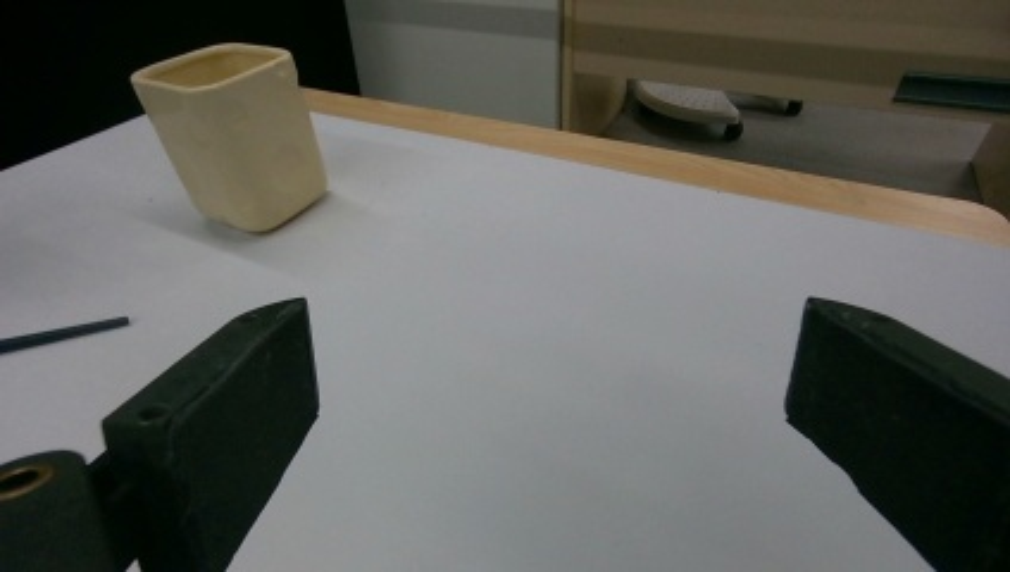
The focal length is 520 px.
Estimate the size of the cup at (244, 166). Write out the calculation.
Real size: about 13.6 cm
Edges: (205, 49), (266, 232)
Size in pixels = sqrt((266 - 205)^2 + (232 - 49)^2) = 193 px
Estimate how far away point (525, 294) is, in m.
0.31
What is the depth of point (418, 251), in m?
0.35
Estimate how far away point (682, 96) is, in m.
1.77
